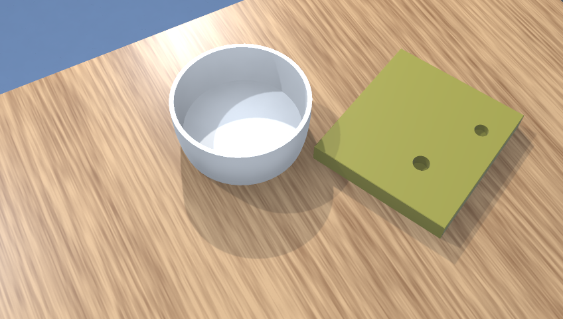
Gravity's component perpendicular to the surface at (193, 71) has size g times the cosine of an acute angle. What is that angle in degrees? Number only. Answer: 89
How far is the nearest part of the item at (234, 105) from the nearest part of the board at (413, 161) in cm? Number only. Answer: 1
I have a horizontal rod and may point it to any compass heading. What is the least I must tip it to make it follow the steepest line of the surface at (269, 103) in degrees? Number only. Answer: 0
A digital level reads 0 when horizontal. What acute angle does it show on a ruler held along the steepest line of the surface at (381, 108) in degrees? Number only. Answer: 0
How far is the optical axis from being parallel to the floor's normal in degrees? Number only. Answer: 32
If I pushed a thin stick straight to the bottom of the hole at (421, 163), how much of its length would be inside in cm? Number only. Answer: 1
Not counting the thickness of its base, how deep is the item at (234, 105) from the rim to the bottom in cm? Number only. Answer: 4
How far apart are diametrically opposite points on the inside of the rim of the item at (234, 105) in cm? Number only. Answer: 11
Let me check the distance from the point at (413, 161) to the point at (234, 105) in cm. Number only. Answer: 16
